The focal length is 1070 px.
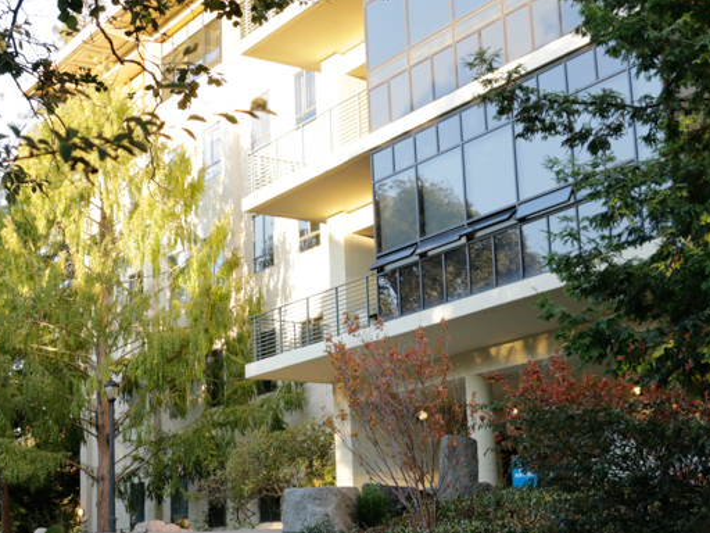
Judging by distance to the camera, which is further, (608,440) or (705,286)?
(608,440)

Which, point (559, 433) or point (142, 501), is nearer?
point (559, 433)

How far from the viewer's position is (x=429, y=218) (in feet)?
71.6

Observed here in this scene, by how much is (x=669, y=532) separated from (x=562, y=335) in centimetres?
194

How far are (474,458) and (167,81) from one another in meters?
13.5

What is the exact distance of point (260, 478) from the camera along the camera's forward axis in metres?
24.1

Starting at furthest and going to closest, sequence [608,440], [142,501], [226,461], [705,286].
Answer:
[142,501] → [226,461] → [608,440] → [705,286]

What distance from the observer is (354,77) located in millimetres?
27857

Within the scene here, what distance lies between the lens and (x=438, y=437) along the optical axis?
625 inches

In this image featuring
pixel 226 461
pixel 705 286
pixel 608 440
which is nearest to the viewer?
pixel 705 286

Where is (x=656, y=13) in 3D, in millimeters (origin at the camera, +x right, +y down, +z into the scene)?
(2488, -2091, 9058)

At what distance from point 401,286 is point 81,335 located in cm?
942

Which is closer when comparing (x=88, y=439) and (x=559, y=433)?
(x=559, y=433)

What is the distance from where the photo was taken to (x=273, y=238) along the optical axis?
1192 inches

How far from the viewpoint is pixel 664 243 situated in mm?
9091

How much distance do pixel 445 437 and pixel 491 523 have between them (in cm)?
441

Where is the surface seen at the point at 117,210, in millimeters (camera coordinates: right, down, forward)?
(-6348, -1499, 28260)

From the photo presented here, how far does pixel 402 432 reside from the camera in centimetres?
1415

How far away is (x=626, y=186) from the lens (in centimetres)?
992

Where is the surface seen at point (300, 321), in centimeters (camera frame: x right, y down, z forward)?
(-141, 140, 2726)

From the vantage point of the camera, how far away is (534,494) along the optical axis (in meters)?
11.1

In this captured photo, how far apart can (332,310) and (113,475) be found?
259 inches

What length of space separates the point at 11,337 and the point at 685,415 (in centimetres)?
2087
